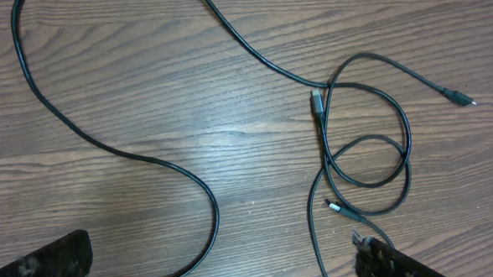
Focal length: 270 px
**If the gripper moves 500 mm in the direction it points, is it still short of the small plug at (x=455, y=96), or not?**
No.

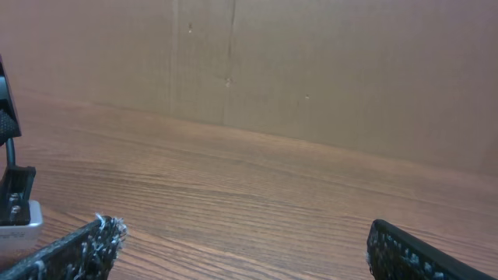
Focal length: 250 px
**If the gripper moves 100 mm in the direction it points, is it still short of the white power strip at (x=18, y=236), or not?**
No.

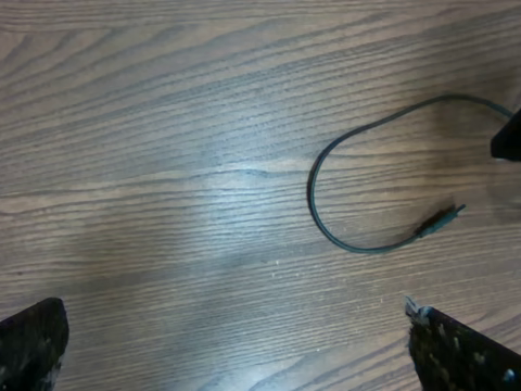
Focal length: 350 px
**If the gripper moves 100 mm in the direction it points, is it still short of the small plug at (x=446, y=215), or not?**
Yes.

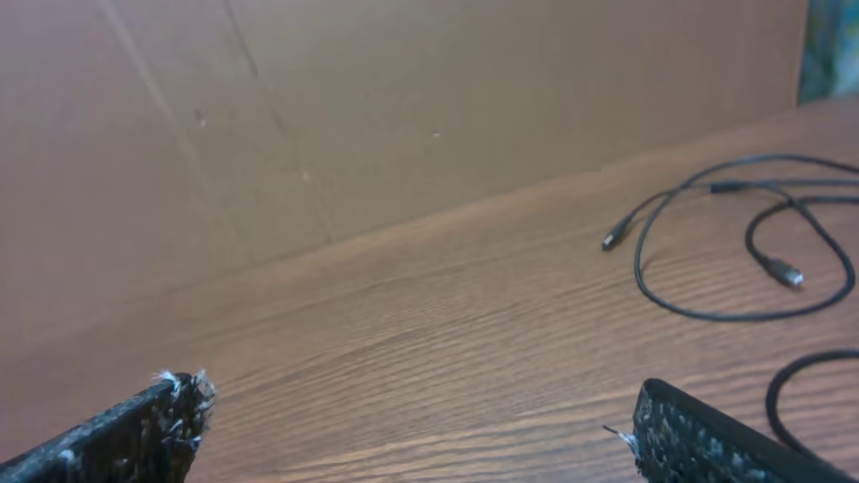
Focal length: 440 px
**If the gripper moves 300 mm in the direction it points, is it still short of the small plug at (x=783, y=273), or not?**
No.

